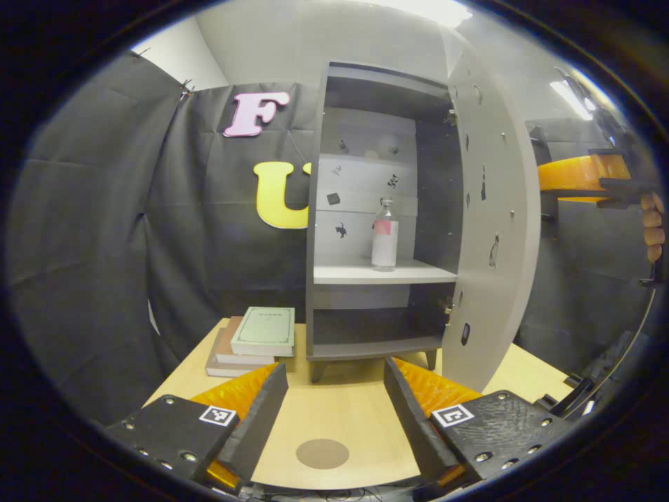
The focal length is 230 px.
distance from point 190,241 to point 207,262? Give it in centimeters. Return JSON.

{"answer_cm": 13.2}

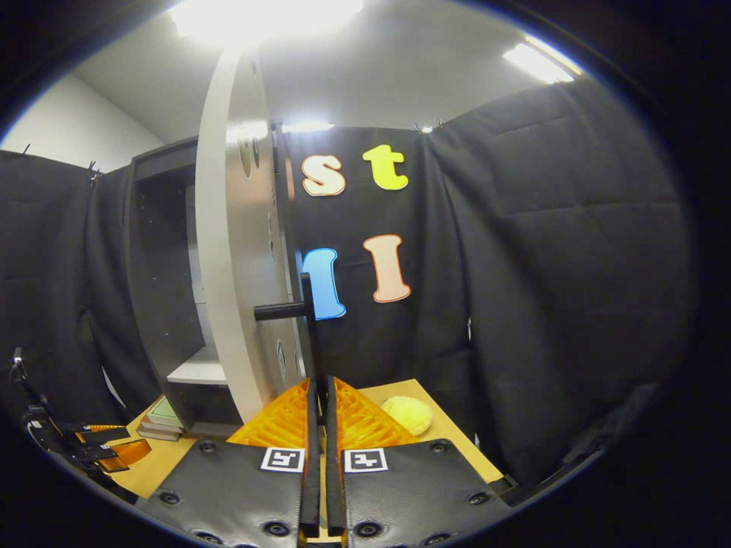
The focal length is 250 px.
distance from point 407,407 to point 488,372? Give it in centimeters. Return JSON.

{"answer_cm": 15.2}

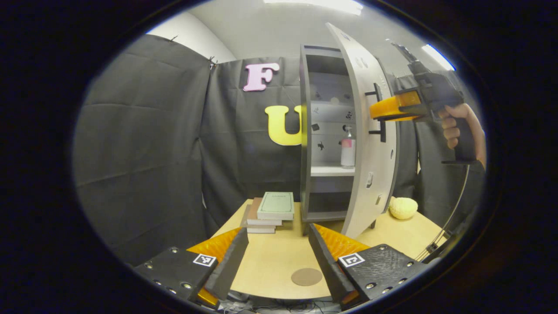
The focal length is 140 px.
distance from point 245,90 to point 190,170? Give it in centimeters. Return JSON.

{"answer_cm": 83.0}

